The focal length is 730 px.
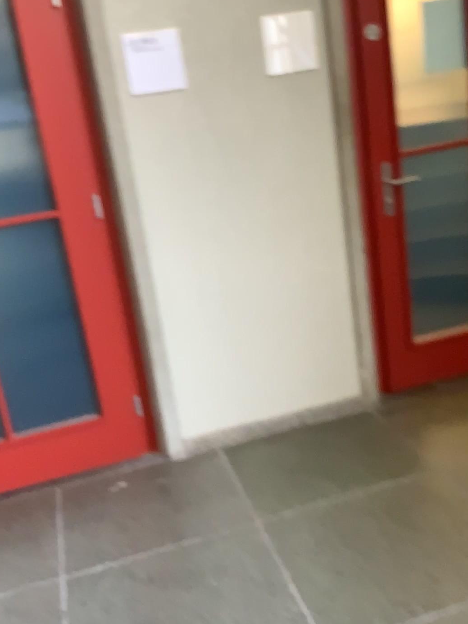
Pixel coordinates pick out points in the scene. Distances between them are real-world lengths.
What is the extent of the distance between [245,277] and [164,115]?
28.6 inches

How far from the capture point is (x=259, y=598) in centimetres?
222

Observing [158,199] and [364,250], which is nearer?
[158,199]

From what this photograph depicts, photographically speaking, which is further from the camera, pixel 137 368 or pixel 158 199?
pixel 137 368

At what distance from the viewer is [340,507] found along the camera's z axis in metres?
2.63

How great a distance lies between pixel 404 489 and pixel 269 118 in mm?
1525

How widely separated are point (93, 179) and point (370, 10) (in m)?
1.31

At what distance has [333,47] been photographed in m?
2.91

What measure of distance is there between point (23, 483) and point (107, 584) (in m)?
0.85

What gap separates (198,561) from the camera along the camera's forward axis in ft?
8.04

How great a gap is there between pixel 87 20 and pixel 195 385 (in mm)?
1486

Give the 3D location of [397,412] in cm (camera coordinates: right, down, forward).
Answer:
(74, 45, 329)

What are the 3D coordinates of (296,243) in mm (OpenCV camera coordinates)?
(264, -288, 3084)

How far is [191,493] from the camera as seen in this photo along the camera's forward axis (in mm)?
2876

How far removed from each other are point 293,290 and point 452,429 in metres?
0.89

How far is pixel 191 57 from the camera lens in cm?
278

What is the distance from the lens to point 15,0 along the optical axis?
265 centimetres

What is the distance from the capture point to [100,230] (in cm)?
295

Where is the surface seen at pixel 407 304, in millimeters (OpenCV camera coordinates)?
(798, -35, 3346)

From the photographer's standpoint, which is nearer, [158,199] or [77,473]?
[158,199]

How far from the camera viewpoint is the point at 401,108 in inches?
123
